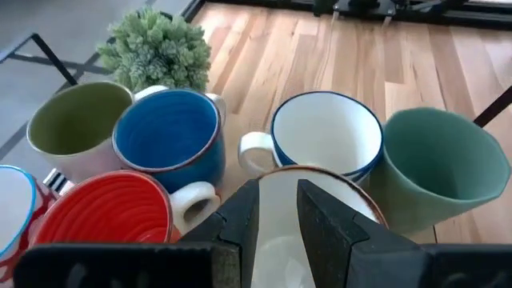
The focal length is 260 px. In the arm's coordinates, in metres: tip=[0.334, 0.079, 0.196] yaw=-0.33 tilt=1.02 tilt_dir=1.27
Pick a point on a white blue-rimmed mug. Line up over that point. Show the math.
White blue-rimmed mug: pixel (327, 131)
Spot straight below the gripper: (278, 285)
Error right in the picture ≈ 0.042 m
Error up in the picture ≈ 0.084 m
Picture right, in the arm's axes = (cos(yaw), sin(yaw)) = (cos(-0.33), sin(-0.33)) = (0.946, -0.324)
Picture up, in the arm's axes = (-sin(yaw), cos(yaw)) = (0.324, 0.946)
Move = error right * picture right + error up * picture up = 0.042 * (0.946, -0.324) + 0.084 * (0.324, 0.946) = (0.067, 0.066) m
Target = tip + move = (0.334, 0.079) + (0.067, 0.066) = (0.401, 0.145) m
Length of the move = sqrt(0.067^2 + 0.066^2) = 0.094 m
Already lined up (within 0.02 m)? 0.094 >= 0.02, so no
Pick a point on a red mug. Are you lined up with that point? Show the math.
Red mug: pixel (105, 212)
Spot straight below the gripper: (278, 285)
Error right in the picture ≈ -0.131 m
Error up in the picture ≈ 0.028 m
Picture right, in the arm's axes = (cos(yaw), sin(yaw)) = (cos(-0.33), sin(-0.33)) = (0.946, -0.324)
Picture up, in the arm's axes = (-sin(yaw), cos(yaw)) = (0.324, 0.946)
Move = error right * picture right + error up * picture up = -0.131 * (0.946, -0.324) + 0.028 * (0.324, 0.946) = (-0.115, 0.069) m
Target = tip + move = (0.334, 0.079) + (-0.115, 0.069) = (0.219, 0.148) m
Length of the move = sqrt((-0.115)^2 + 0.069^2) = 0.134 m
Lined up (within 0.02 m)? 0.134 >= 0.02, so no
